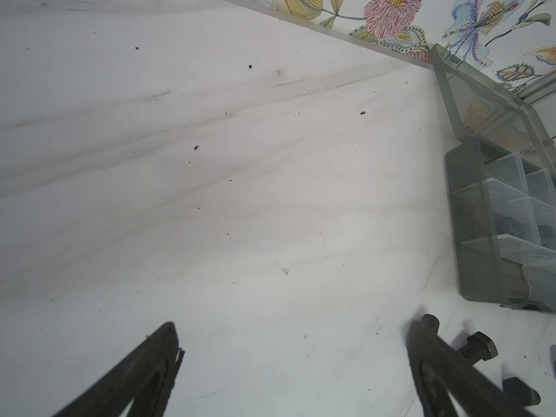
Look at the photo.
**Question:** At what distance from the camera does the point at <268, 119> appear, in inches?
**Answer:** 9.4 inches

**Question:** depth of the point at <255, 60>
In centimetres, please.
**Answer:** 25.2 centimetres

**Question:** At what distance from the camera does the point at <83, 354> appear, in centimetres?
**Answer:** 15.1 centimetres

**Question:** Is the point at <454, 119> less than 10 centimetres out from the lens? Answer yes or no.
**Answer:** no

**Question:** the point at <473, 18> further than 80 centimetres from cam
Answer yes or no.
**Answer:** no

